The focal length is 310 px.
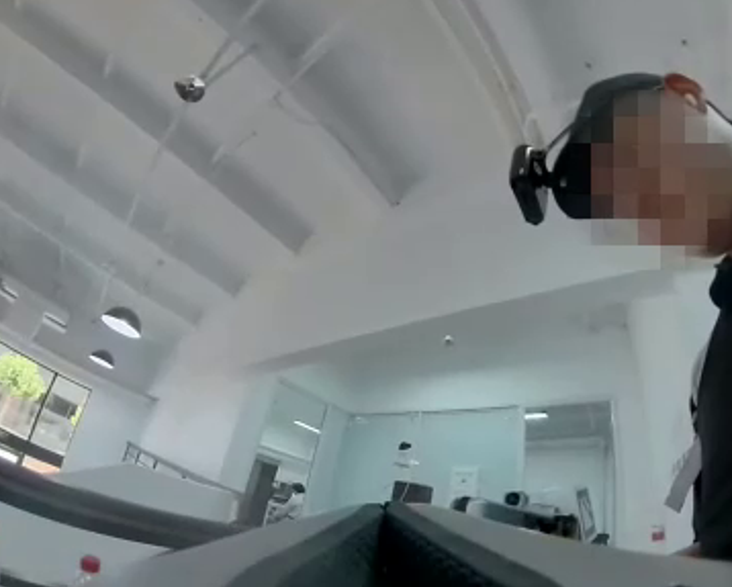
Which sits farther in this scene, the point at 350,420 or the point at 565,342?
the point at 350,420

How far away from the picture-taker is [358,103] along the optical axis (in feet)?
7.763

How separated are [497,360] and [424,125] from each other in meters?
2.643

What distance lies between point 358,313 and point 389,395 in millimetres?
2386

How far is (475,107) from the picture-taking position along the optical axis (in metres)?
2.176

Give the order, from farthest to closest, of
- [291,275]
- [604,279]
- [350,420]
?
1. [350,420]
2. [291,275]
3. [604,279]

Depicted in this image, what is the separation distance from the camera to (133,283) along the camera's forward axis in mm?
4579

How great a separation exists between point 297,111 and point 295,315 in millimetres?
1738

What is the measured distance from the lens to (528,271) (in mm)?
1475

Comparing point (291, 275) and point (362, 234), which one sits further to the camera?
point (291, 275)

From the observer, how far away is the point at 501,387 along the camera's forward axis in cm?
323.0

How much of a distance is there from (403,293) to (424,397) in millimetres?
2299

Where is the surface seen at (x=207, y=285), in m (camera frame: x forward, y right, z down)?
(4.576, -2.440, -0.191)

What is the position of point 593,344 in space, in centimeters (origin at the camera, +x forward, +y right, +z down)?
(280.5, 245.1, 45.5)

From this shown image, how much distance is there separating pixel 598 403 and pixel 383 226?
274.0 cm

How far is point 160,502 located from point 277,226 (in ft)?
9.724

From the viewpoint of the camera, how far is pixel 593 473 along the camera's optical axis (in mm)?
2604

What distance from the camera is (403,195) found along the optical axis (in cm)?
288.4

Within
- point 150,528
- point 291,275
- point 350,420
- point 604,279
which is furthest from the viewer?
point 350,420

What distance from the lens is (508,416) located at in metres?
2.976

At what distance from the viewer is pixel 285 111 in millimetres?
2329

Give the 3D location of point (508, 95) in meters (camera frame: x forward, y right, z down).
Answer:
(1.746, 0.857, -1.290)

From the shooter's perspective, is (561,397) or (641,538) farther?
(561,397)
